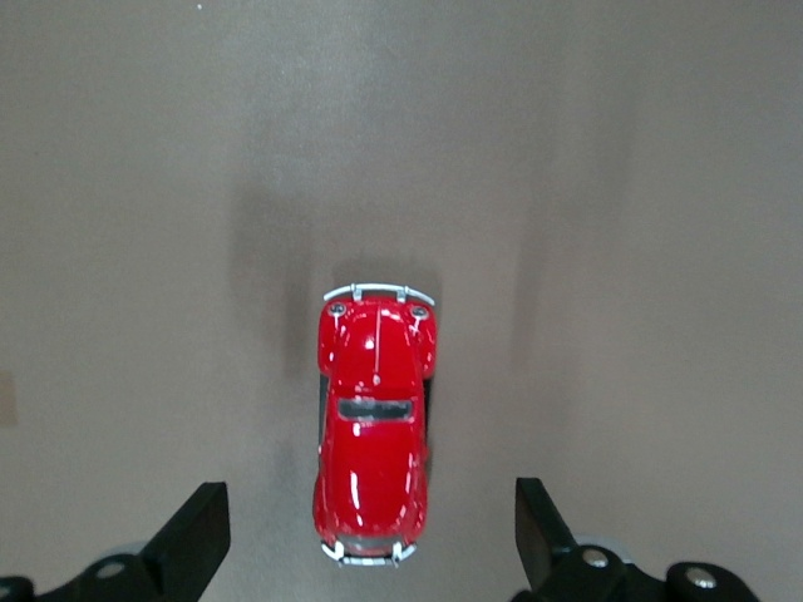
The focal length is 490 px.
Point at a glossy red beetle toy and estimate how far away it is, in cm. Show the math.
Position in the image: (378, 331)
Edge pixels: (370, 565), (379, 284)
Size in pixels = √((379 - 370)² + (565 - 284)²) = 281 px
Physical size ≈ 11.3 cm
Distance from the camera = focal length · physical size / size in pixels = 490 · 11.3 / 281 = 19.7 cm
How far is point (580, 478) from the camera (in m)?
0.214
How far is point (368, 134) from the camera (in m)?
0.190
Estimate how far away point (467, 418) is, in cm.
20.8
